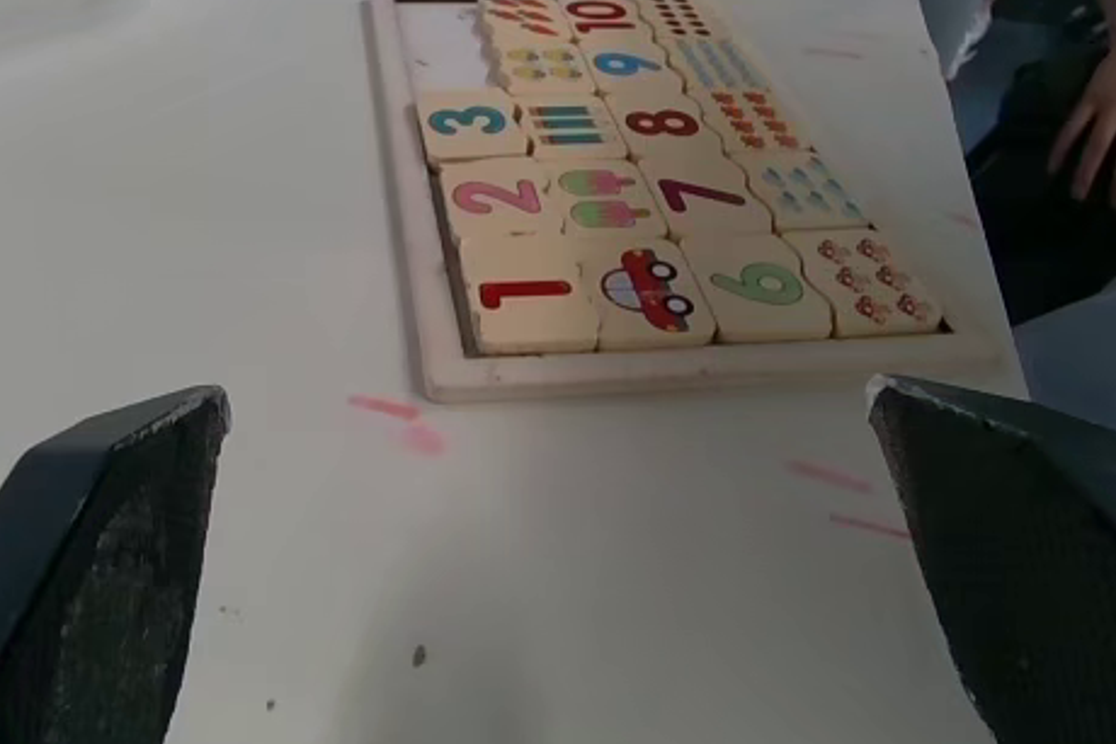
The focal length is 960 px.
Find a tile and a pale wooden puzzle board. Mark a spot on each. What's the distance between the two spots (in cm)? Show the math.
Tile: pixel (527, 304), depth ≈ 21.4 cm
Pale wooden puzzle board: pixel (425, 30), depth ≈ 32.6 cm
Offset across the image ≈ 9.7 cm
Depth offset = 32.6 - 21.4 = 11.2 cm
Straight-line distance = √(offset across the image² + depth offset²) = √(9.7² + 11.2²) = 14.8 cm
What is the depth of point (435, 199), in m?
0.248
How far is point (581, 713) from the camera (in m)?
0.146
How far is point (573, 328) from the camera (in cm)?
20.9
